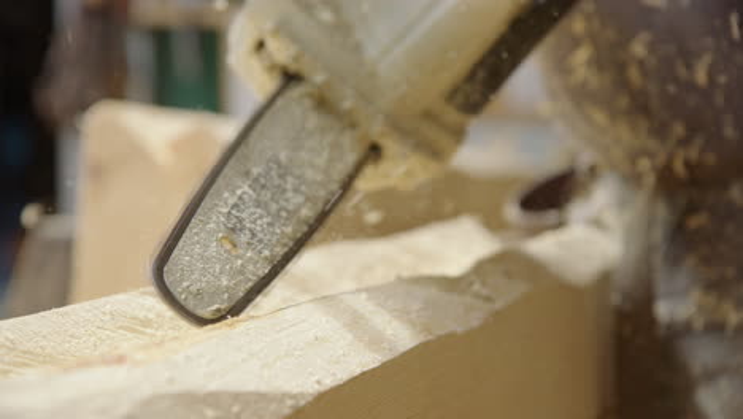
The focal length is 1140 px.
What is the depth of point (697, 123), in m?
0.616
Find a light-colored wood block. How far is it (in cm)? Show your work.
Position in the image: (178, 162)
Edge pixels: (80, 191), (512, 191)
Span in the image = 512 - 80 = 432 px
Physical span: about 33.0 cm
Distance from the camera = focal length * physical span / span in the image = 1140 * 33.0 / 432 = 87.1 cm
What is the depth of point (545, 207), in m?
0.810
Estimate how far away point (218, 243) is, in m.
0.531
